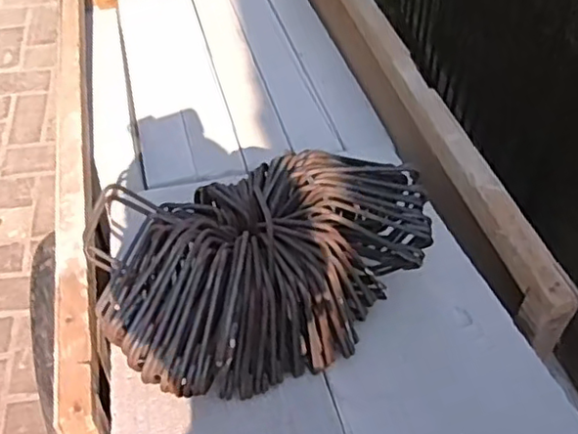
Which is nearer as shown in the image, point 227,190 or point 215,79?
point 227,190

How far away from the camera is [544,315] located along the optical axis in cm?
60.7

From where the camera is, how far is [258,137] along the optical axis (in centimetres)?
98.0

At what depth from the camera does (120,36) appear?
3.830 ft

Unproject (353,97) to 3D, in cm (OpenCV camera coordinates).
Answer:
(10.6, -19.7, 103.8)

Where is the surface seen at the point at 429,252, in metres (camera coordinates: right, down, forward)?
(0.159, 0.040, 0.716)

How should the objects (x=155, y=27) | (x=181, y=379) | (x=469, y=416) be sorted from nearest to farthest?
(x=181, y=379), (x=469, y=416), (x=155, y=27)

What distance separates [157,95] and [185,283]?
613 millimetres

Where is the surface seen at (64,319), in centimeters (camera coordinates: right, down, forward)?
(-20.7, 9.4, 57.6)

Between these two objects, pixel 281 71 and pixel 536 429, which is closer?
pixel 536 429

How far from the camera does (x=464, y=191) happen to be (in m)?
0.724

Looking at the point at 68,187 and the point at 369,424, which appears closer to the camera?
the point at 369,424

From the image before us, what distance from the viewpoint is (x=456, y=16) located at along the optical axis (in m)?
1.332

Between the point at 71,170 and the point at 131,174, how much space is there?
146mm

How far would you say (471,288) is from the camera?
0.673m

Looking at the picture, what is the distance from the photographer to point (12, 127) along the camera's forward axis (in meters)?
1.778

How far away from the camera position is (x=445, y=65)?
1414mm

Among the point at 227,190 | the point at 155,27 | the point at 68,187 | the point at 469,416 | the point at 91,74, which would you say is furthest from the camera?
the point at 155,27

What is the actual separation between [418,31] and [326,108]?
0.643 m

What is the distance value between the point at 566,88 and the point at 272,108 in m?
0.483

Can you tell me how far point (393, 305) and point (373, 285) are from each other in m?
0.075

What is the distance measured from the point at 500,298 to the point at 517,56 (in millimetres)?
633

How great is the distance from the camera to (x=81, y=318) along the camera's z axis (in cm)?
57.7
